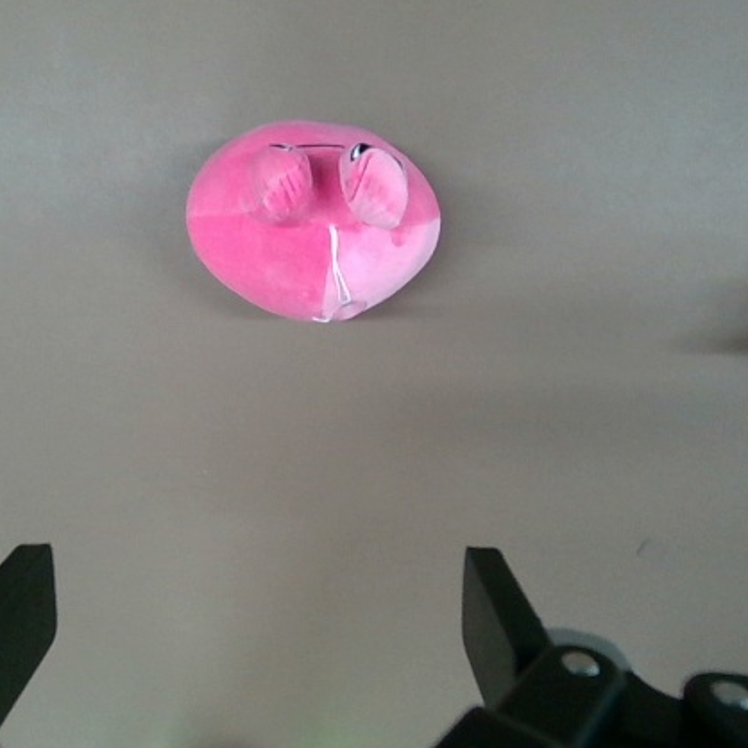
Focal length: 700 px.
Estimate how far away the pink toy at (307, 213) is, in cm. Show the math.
Real size: about 15.7 cm
Opposite edges: (233, 139), (389, 295)
Size in pixels = sqrt((389 - 233)^2 + (295 - 139)^2) = 221 px
Depth = focal length * real size / size in pixels = 700 * 15.7 / 221 = 49.7 cm
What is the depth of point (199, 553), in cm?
65.3
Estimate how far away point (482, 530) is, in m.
0.645
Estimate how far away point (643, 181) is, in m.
0.590
